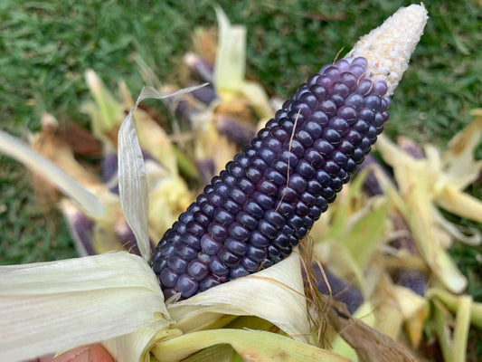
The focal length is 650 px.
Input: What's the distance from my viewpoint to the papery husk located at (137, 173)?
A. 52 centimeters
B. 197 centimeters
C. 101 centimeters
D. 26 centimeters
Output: D
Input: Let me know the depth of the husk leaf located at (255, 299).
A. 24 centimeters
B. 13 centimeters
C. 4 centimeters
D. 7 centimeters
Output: A
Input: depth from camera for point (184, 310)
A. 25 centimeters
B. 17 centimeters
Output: A
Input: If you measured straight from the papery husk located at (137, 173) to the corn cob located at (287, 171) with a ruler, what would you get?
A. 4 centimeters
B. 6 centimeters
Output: B
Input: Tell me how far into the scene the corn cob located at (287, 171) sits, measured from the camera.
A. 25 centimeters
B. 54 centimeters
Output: A
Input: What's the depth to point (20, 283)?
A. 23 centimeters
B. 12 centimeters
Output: A
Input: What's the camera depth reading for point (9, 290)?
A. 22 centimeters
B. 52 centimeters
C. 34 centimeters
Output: A
